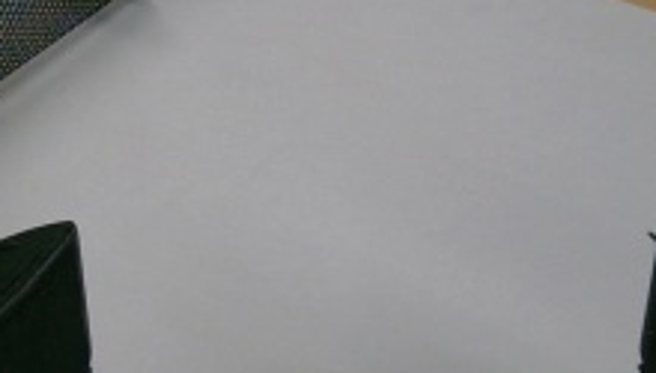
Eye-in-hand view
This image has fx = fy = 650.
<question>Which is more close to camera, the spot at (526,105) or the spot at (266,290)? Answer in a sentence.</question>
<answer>Between the spot at (526,105) and the spot at (266,290), the one that comes first in depth is the spot at (266,290).</answer>
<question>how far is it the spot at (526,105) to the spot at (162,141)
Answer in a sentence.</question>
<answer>Measured in 3D, the distance from the spot at (526,105) to the spot at (162,141) is 6.9 inches.</answer>
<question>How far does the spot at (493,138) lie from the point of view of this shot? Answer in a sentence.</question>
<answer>The spot at (493,138) is at a depth of 12.1 inches.</answer>
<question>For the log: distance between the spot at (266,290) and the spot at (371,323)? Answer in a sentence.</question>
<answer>distance from the spot at (266,290) to the spot at (371,323) is roughly 1.7 inches</answer>
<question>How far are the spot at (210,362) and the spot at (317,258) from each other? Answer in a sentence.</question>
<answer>Between the spot at (210,362) and the spot at (317,258), the distance is 2.4 inches.</answer>
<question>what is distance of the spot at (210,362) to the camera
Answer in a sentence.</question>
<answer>The z-distance from the camera to the spot at (210,362) is 9.1 inches.</answer>
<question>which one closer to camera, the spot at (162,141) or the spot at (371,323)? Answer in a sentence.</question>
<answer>Between the spot at (162,141) and the spot at (371,323), the one that comes first in depth is the spot at (371,323).</answer>
